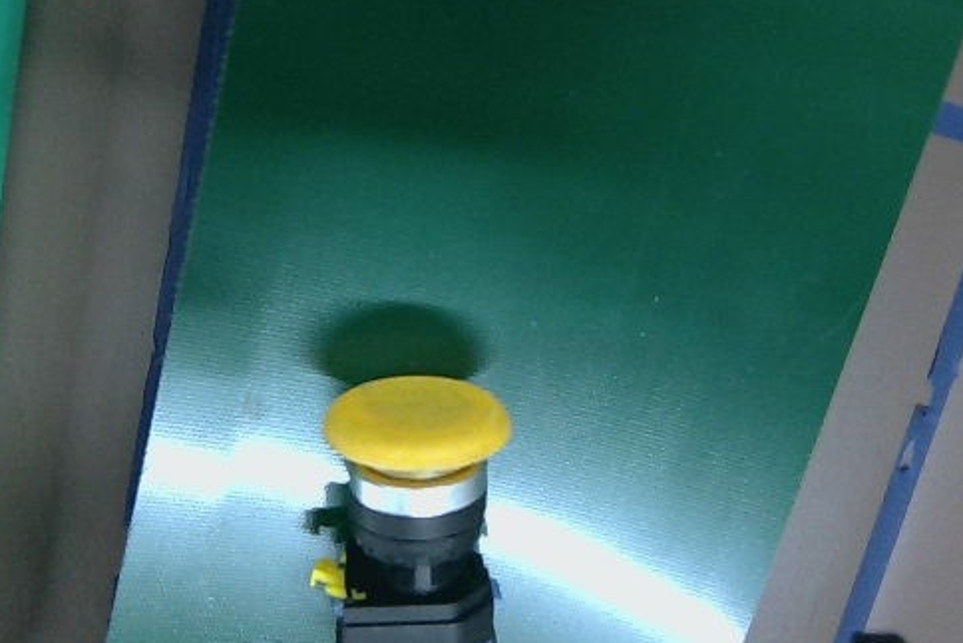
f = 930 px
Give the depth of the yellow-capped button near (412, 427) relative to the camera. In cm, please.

around 18.6 cm

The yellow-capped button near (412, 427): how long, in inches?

around 1.5 in

